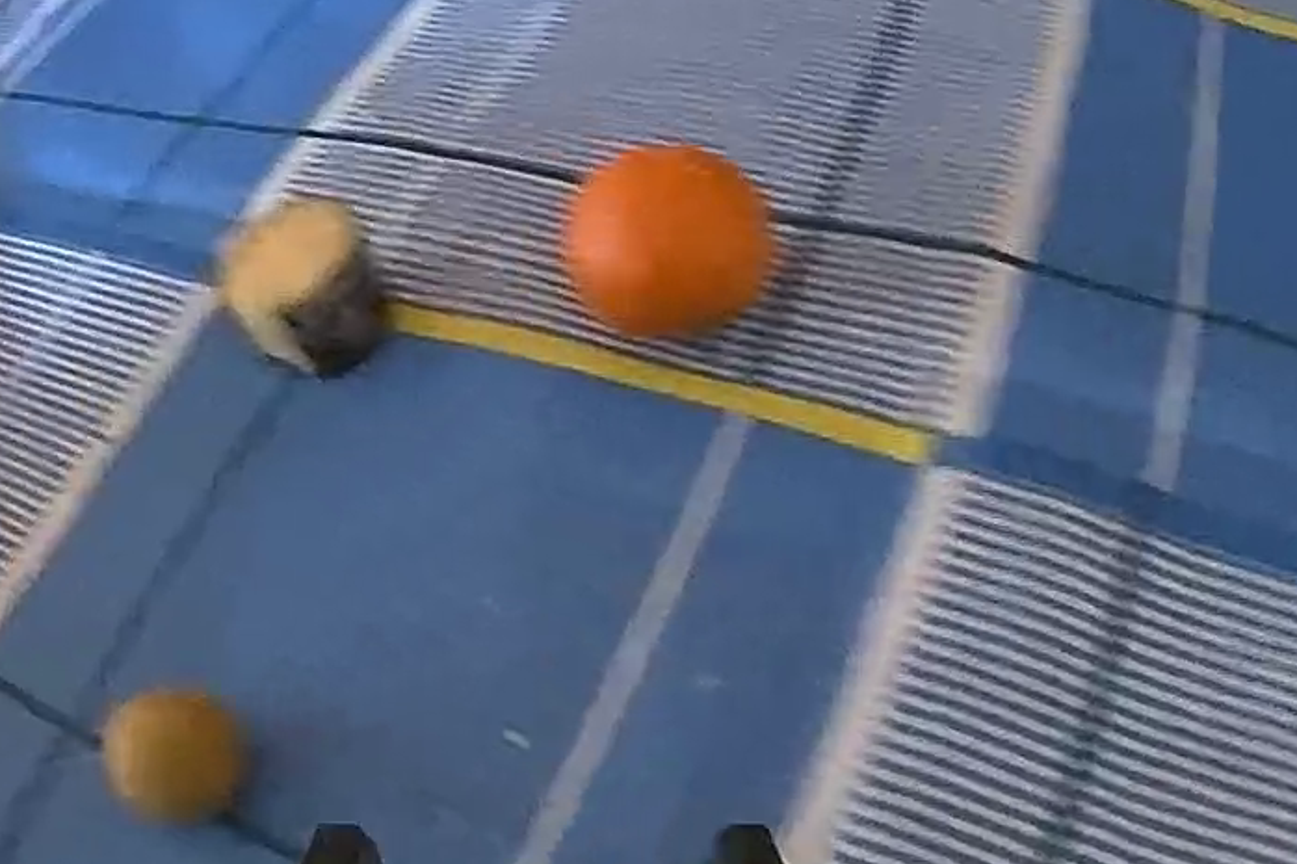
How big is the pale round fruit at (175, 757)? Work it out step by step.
True size ≈ 2.3 cm
Opposite edges: (175, 688), (175, 824)
Size in pixels = 824 - 688 = 136 px
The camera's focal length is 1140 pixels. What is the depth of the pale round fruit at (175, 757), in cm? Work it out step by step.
Distance from the camera = focal length × true size / size in pixels = 1140 × 2.3 / 136 = 19.3 cm
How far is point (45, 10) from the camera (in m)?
0.360
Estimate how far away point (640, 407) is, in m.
0.211
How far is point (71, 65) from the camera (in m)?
0.322
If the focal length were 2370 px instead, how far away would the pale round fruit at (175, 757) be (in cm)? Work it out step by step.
Distance from the camera = focal length × true size / size in pixels = 2370 × 2.3 / 136 = 40.1 cm
